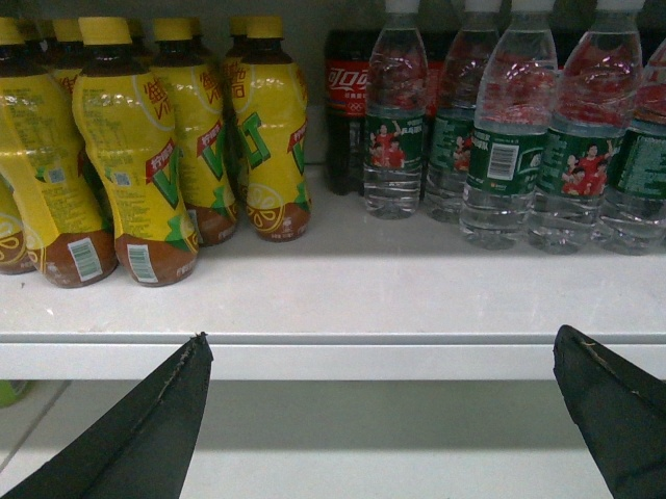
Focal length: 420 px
Of point (337, 279) and point (357, 90), the one sitting further away is point (357, 90).
Looking through the camera, point (600, 399) is about 0.085 m away.
From the lens, point (488, 97) is about 0.360 m away.
The camera is separated from point (191, 303) by 0.344 m.
